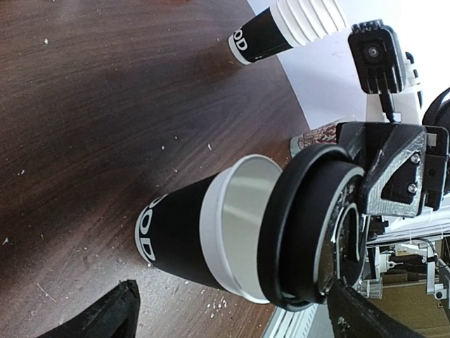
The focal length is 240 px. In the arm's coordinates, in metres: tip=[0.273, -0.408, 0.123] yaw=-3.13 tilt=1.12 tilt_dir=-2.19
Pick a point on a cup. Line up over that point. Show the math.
Cup: at (179, 236)
Spot straight below the gripper: (233, 297)
Error right in the image ~ 0.000 m
Error up in the image ~ 0.030 m
Image right, in the arm's axes = (cos(yaw), sin(yaw)) = (cos(-3.13), sin(-3.13)) = (-1.000, -0.012)
Image up, in the arm's axes = (-sin(yaw), cos(yaw)) = (0.012, -1.000)
Move = error right * image right + error up * image up = 0.000 * (-1.000, -0.012) + 0.030 * (0.012, -1.000) = (0.000, -0.030) m
Goal = tip + move = (0.273, -0.408) + (0.000, -0.030) = (0.273, -0.438) m
Length of the move = sqrt(0.000**2 + (-0.030)**2) = 0.030 m
Already lined up (within 0.02 m)? 0.030 >= 0.02, so no
